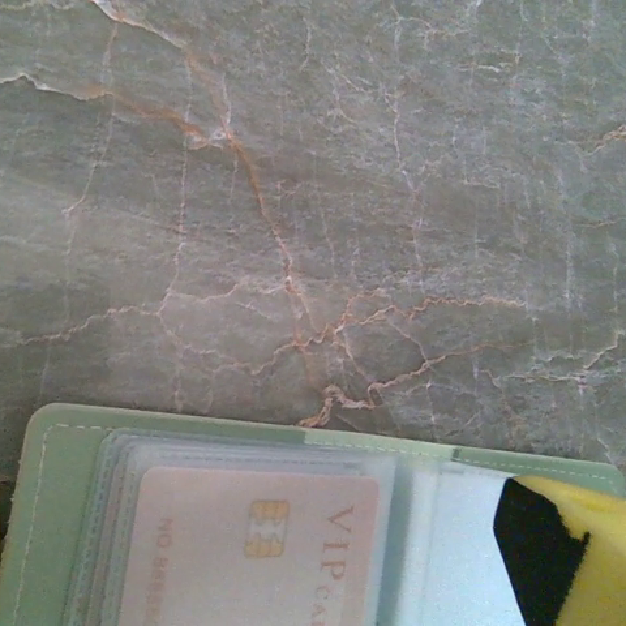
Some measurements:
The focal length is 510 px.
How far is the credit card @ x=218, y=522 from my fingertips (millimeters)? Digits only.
10
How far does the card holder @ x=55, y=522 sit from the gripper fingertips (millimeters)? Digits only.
38
